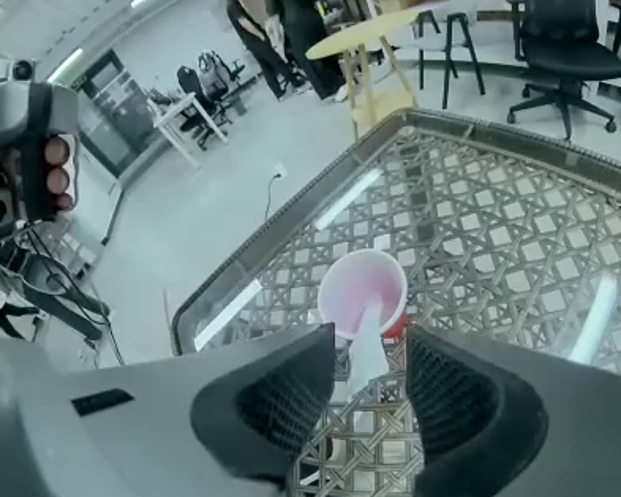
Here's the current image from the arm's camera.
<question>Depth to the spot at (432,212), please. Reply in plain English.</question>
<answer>Roughly 11 in from the viewpoint.</answer>
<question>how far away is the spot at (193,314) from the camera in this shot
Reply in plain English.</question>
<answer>The camera is 16 in from the spot at (193,314).</answer>
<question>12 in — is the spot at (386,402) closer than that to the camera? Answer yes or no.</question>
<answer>yes</answer>
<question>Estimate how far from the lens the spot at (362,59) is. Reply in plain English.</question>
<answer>The spot at (362,59) sits about 35 in away.</answer>
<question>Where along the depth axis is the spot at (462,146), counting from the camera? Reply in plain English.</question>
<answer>Approximately 12 in.</answer>
